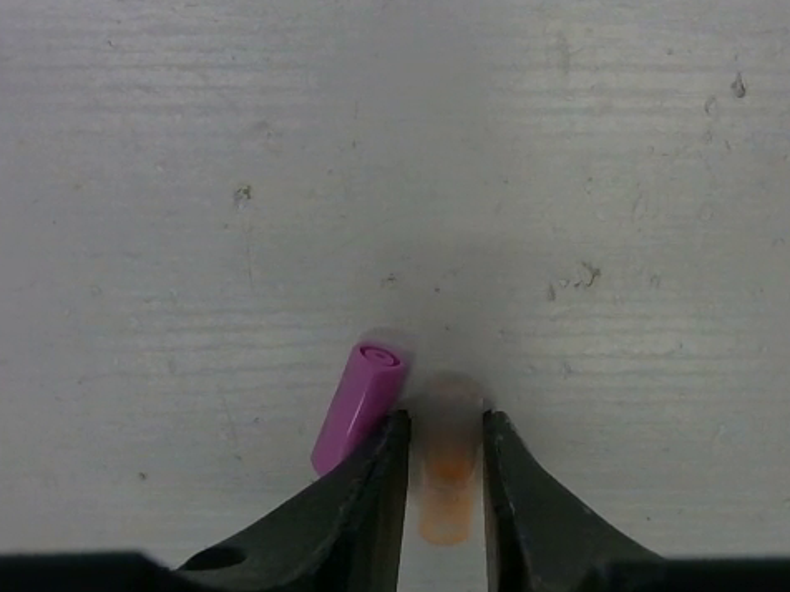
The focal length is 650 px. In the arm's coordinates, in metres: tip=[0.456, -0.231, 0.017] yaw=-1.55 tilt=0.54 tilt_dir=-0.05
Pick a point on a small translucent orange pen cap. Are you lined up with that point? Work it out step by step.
Small translucent orange pen cap: pixel (448, 410)
Going straight down, the gripper lands at: (454, 418)
Error right in the picture ≈ -0.002 m
Error up in the picture ≈ 0.002 m
Picture right, in the arm's axes = (cos(yaw), sin(yaw)) = (cos(-1.55), sin(-1.55)) = (0.021, -1.000)
Picture up, in the arm's axes = (-sin(yaw), cos(yaw)) = (1.000, 0.021)
Move = error right * picture right + error up * picture up = -0.002 * (0.021, -1.000) + 0.002 * (1.000, 0.021) = (0.002, 0.002) m
New position = tip + move = (0.456, -0.231) + (0.002, 0.002) = (0.458, -0.229) m
Length of the move = sqrt(0.002^2 + 0.002^2) = 0.003 m
Lined up (within 0.02 m)? 0.003 < 0.02, so yes
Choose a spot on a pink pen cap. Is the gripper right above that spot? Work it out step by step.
Pink pen cap: pixel (377, 365)
Going straight down, the gripper lands at: (454, 418)
Error right in the picture ≈ -0.017 m
Error up in the picture ≈ 0.016 m
Picture right, in the arm's axes = (cos(yaw), sin(yaw)) = (cos(-1.55), sin(-1.55)) = (0.021, -1.000)
Picture up, in the arm's axes = (-sin(yaw), cos(yaw)) = (1.000, 0.021)
Move = error right * picture right + error up * picture up = -0.017 * (0.021, -1.000) + 0.016 * (1.000, 0.021) = (0.016, 0.017) m
New position = tip + move = (0.456, -0.231) + (0.016, 0.017) = (0.472, -0.214) m
Length of the move = sqrt(0.016^2 + 0.017^2) = 0.023 m
Lined up (within 0.02 m)? 0.023 >= 0.02, so no
